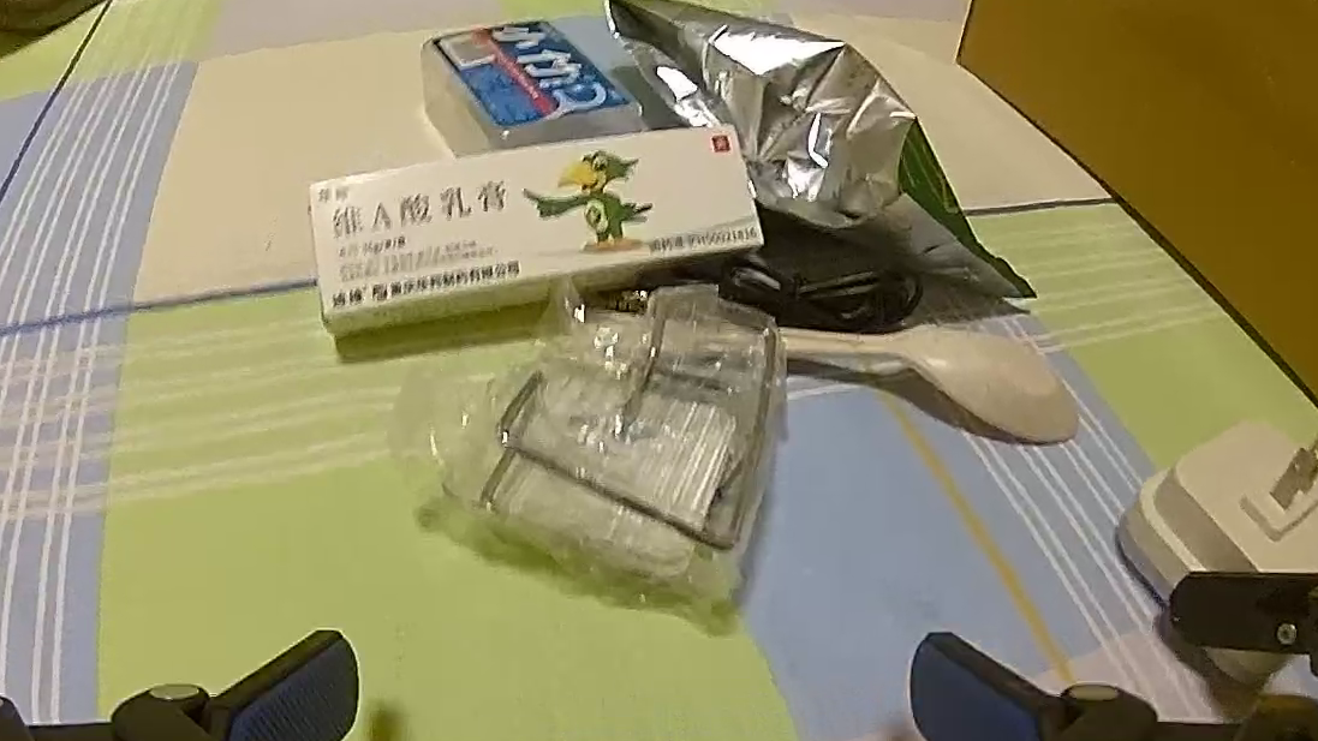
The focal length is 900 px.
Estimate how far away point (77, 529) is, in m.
0.189
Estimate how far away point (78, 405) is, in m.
0.214
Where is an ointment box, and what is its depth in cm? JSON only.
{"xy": [535, 232], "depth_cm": 23.5}
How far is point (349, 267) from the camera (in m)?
0.224
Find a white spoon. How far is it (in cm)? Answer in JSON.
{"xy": [943, 382], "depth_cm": 23.4}
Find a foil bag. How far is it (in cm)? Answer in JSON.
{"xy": [799, 130], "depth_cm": 27.5}
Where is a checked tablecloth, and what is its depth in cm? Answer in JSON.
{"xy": [54, 406], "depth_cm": 21.2}
